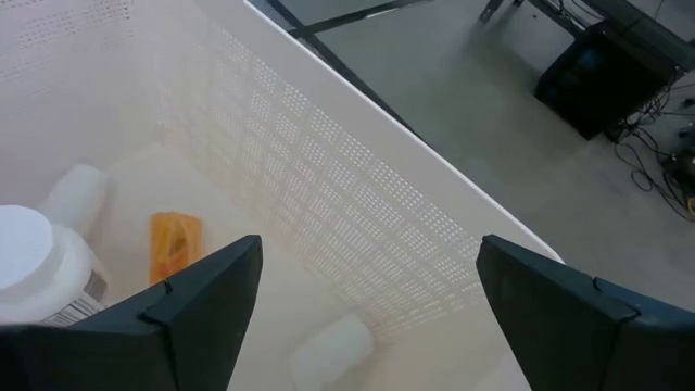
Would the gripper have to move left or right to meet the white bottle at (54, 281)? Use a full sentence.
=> To line up with the white bottle at (54, 281), the gripper must shift left.
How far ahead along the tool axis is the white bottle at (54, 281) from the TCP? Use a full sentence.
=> The forward distance from the fingertips along the tool axis to the white bottle at (54, 281) is 64 mm.
